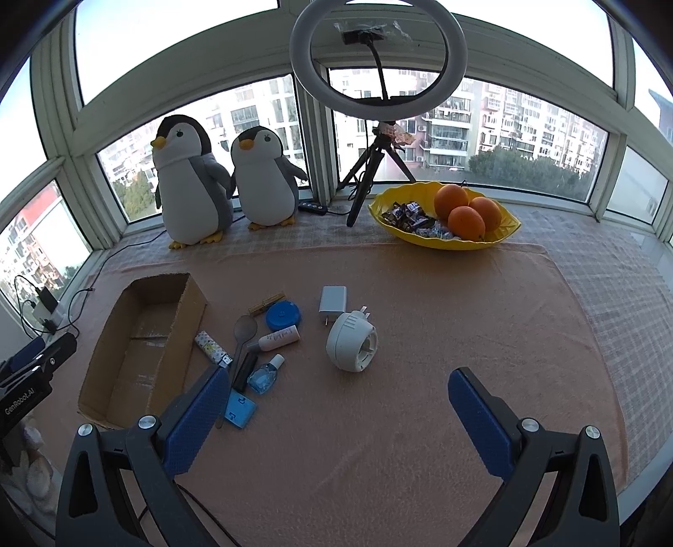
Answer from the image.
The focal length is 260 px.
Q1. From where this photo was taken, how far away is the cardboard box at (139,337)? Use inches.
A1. 13.8 inches

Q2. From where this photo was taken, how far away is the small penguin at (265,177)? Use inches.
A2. 17.7 inches

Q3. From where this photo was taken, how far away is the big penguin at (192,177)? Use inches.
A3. 16.9 inches

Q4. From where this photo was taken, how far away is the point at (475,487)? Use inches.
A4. 7.5 inches

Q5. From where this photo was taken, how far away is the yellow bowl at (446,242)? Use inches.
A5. 14.9 inches

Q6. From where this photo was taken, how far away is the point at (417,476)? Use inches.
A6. 8.4 inches

